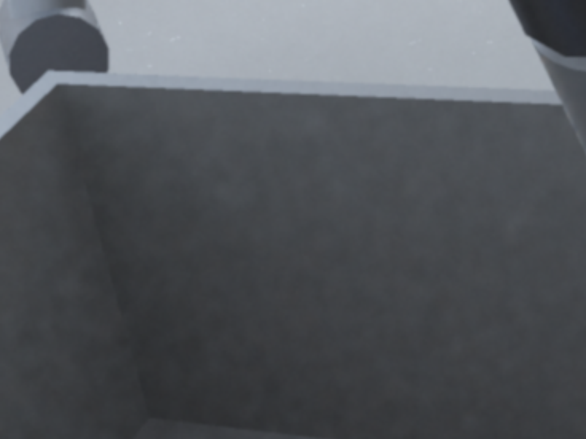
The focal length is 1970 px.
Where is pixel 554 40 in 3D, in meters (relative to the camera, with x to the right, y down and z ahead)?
(0.040, -0.027, 0.297)

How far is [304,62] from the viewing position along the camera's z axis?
1.50 metres

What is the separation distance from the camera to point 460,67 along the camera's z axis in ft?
4.76

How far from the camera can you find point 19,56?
1.26m

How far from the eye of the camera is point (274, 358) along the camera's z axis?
106.5 cm

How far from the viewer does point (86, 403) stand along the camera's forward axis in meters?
1.07

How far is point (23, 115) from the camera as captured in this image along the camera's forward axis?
998mm

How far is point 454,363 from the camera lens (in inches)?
39.95

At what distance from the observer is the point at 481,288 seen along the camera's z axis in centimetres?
98.1

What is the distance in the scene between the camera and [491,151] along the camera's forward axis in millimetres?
935
